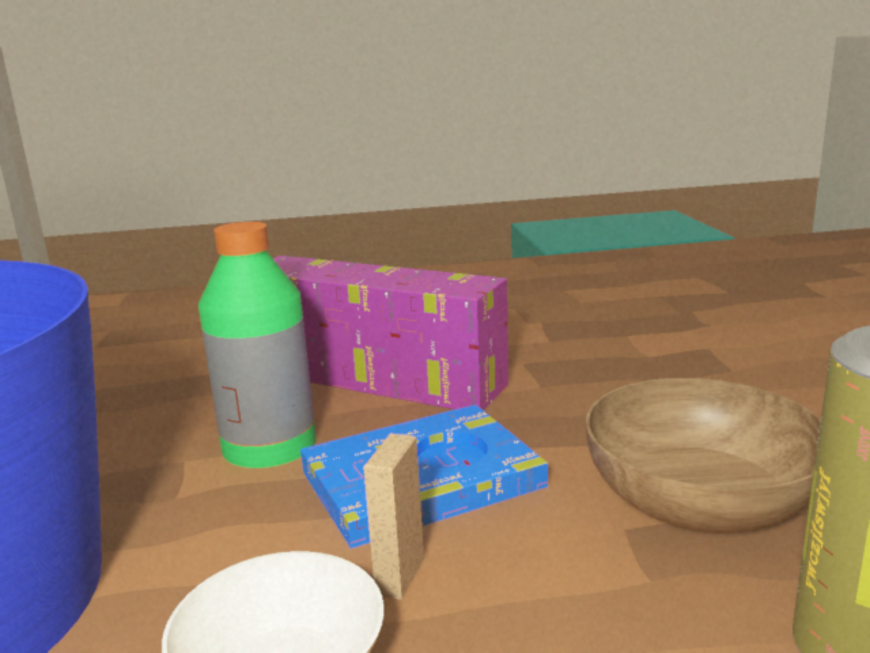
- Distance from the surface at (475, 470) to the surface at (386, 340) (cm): 14.5
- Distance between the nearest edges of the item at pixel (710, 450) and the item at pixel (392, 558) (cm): 9.7
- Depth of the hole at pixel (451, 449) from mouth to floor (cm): 0.8
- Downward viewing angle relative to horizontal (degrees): 20
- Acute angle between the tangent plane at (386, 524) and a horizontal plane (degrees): 90
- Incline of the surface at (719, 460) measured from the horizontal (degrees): 0
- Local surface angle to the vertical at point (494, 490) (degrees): 0
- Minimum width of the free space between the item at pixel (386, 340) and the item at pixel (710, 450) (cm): 9.4
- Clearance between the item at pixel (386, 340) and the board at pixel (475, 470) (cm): 1.6
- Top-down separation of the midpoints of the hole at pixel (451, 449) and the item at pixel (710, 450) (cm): 14.0
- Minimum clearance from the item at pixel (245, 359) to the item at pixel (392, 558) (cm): 12.2
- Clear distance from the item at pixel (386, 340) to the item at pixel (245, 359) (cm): 5.9
